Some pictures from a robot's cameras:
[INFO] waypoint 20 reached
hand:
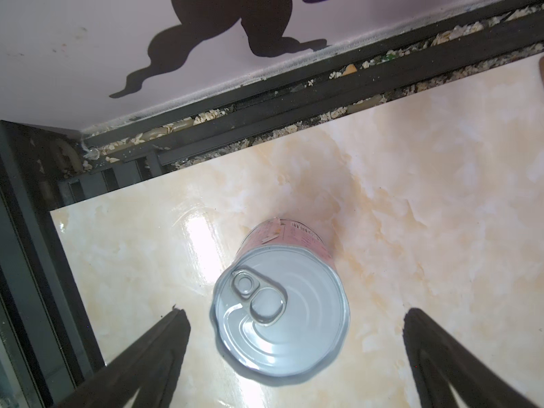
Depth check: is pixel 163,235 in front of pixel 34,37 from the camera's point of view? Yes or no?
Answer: No
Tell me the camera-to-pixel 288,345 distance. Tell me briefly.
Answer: Pixel 288,345 sits about 0.126 meters away.
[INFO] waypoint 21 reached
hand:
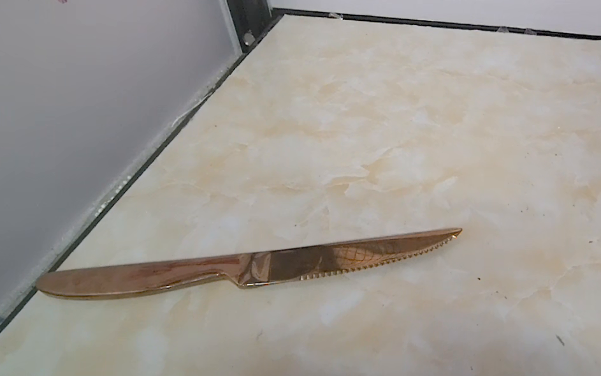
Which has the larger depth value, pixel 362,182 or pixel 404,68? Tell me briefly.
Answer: Pixel 404,68 lies farther out.
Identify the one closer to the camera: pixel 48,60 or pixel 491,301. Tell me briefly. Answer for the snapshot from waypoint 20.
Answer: Pixel 48,60, it seems.
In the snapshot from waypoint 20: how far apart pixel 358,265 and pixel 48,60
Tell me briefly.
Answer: About 0.238 meters.
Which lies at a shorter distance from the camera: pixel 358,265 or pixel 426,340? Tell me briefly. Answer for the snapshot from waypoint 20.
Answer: The nearer one is pixel 426,340.
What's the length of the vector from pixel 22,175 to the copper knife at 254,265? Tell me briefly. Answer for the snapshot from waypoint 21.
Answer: Roughly 0.179 meters in a straight line.
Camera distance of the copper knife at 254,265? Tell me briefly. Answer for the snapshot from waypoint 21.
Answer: The copper knife at 254,265 sits about 0.235 meters away.
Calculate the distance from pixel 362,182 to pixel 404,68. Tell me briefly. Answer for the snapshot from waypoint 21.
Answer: Somewhere around 0.129 meters.
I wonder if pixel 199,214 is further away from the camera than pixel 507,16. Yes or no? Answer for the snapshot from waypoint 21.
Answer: No
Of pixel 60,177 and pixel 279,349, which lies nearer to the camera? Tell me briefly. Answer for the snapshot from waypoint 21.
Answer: Pixel 279,349, I think.
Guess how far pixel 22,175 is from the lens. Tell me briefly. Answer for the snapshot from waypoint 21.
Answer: The camera is 0.326 meters from pixel 22,175.
